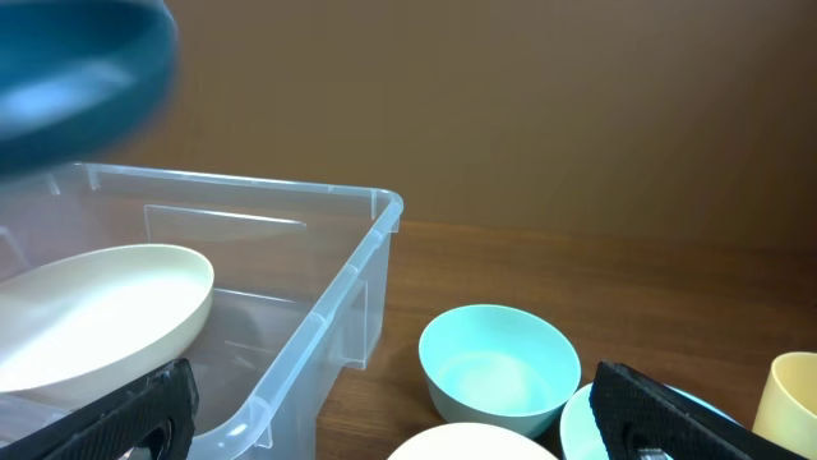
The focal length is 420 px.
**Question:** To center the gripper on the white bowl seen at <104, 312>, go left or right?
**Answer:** left

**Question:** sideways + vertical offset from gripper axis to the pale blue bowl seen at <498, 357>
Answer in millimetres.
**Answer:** 81 mm to the right; 183 mm down

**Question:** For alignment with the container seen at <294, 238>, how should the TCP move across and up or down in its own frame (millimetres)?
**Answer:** 111 mm to the left; 107 mm down

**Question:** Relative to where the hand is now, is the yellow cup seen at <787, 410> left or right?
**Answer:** right

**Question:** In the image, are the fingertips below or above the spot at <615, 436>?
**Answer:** above

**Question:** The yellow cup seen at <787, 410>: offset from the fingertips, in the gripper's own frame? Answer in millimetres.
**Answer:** 217 mm to the right; 120 mm down; 100 mm forward

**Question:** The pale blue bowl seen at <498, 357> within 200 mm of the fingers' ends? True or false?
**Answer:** false

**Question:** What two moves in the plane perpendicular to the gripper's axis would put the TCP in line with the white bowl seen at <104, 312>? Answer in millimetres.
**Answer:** 282 mm to the left; 159 mm down

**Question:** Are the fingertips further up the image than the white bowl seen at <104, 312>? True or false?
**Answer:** false

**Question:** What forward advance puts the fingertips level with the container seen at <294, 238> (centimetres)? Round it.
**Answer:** 29 cm

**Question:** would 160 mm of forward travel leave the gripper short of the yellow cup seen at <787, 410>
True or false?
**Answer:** false

